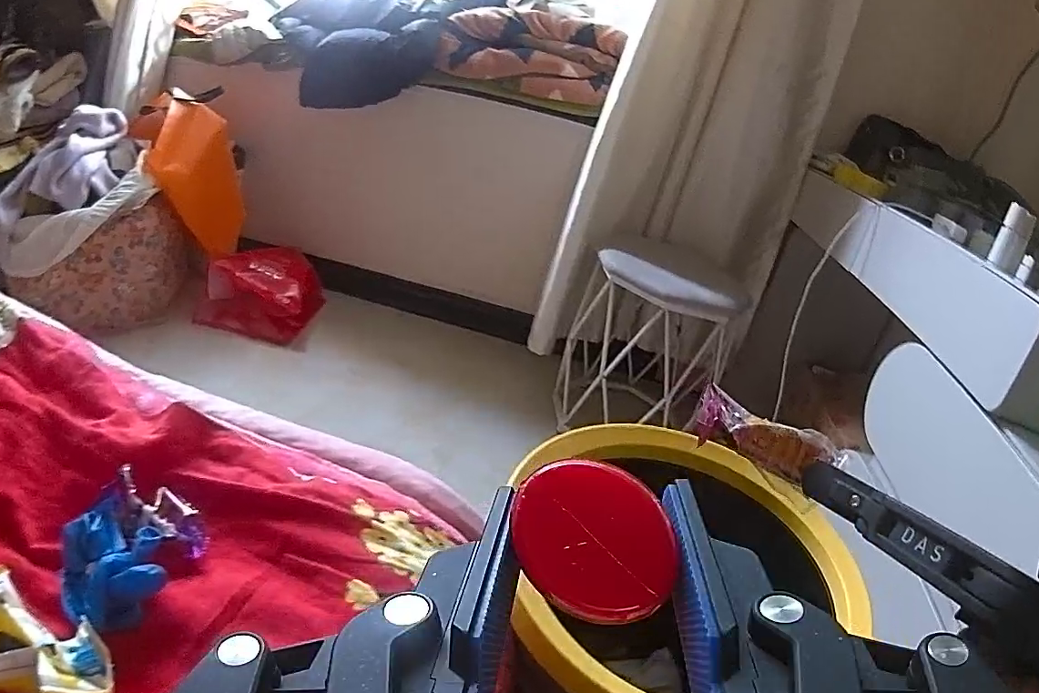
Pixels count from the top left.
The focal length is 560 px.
(1) Is the red canister's width under 0.47 inches? Reply YES or NO.
Solution: NO
(2) ok so the blue-and-purple wrapper and the red canister, which one is further away from the camera in this shot
Reply in plain English.
Solution: Given the blue-and-purple wrapper and the red canister, the farther one from the lens is the blue-and-purple wrapper.
